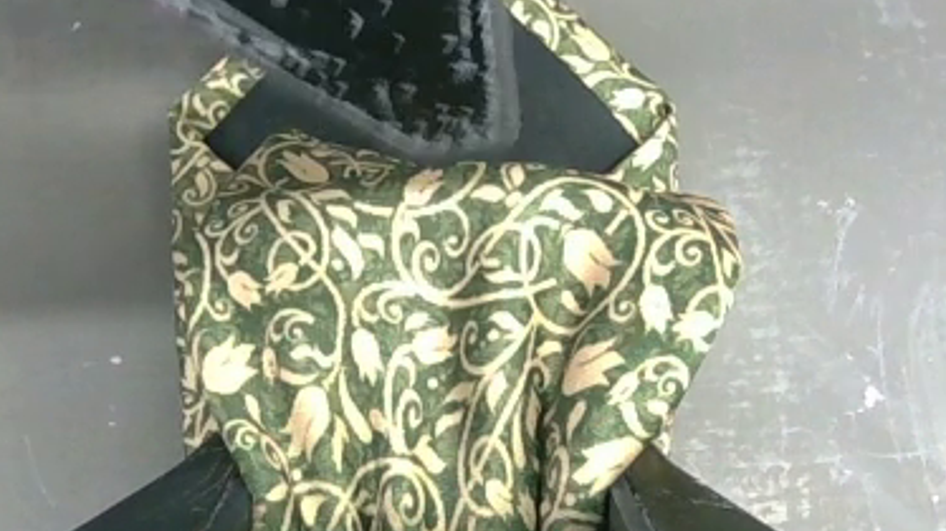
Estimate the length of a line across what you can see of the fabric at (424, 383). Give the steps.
Physical size: about 5.7 cm
Endpoints: (185, 401), (697, 364)
Size in the image = sqrt((697 - 185)^2 + (401 - 364)^2) = 513 px
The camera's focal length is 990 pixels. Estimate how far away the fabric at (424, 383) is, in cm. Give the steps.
Depth = focal length * physical size / size in the image = 990 * 5.7 / 513 = 11.0 cm
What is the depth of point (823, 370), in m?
0.156
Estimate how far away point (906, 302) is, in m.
0.157
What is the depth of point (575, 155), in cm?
15.6
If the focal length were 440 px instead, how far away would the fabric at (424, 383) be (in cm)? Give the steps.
Depth = focal length * physical size / size in the image = 440 * 5.7 / 513 = 4.9 cm
